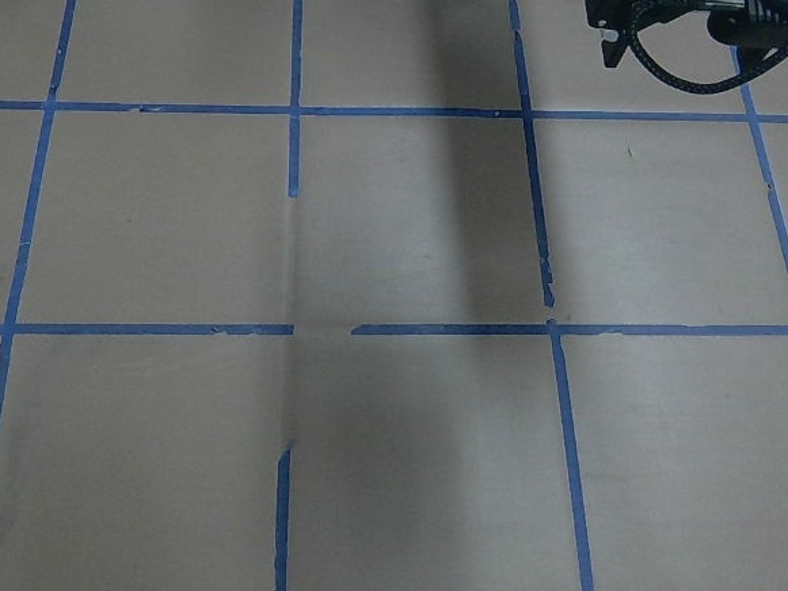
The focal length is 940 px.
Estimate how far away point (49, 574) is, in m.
0.743
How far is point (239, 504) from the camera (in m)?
0.774
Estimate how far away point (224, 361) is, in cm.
83.4
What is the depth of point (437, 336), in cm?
85.4
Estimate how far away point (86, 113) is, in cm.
95.6
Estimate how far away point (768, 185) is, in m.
0.952
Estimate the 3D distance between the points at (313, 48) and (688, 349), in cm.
48.2
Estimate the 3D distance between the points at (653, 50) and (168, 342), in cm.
60.3
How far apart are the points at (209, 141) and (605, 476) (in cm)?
48.5
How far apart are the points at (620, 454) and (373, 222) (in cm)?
30.4
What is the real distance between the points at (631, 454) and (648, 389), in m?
0.061
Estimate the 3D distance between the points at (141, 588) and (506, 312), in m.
0.387
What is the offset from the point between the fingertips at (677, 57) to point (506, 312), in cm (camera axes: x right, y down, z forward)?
-7.8, 20.1, 24.0
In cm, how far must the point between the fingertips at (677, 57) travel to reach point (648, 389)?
34.1
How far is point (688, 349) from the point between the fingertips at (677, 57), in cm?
34.2
